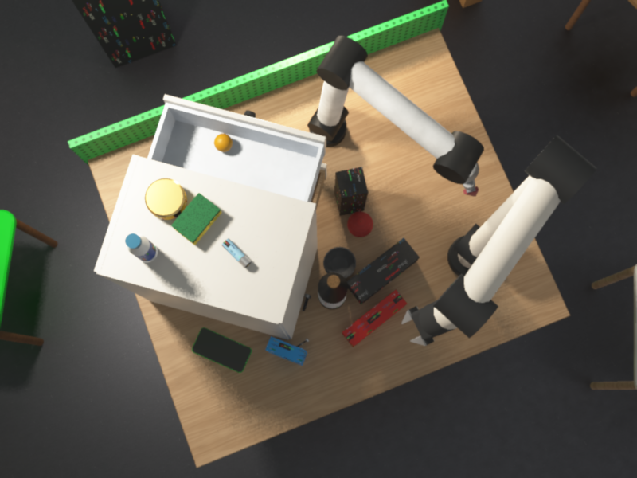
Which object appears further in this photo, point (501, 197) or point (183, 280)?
point (501, 197)

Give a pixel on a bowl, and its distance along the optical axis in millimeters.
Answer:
(339, 261), 2195 millimeters

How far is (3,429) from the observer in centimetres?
293.8

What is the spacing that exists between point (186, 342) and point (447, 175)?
2.847 feet

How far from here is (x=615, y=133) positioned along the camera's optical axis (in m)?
3.14

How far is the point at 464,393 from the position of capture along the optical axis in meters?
2.96

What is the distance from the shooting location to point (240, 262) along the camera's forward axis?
64.80 inches

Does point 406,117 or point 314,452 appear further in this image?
point 314,452

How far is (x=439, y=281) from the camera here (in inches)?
86.12

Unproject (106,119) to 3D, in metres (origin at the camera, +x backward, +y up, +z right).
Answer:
(-3.164, 0.479, -0.853)

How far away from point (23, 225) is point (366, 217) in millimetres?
1278

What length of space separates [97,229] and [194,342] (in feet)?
3.65

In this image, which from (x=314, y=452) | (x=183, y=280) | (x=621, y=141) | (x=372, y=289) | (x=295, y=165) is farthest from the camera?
(x=621, y=141)

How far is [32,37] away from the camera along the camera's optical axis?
3.23 meters

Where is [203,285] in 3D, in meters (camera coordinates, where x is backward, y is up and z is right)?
(-1.655, -0.098, -0.242)

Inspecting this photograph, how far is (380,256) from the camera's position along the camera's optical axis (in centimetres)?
212.8

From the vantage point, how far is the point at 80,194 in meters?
3.11

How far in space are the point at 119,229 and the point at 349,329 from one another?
726mm
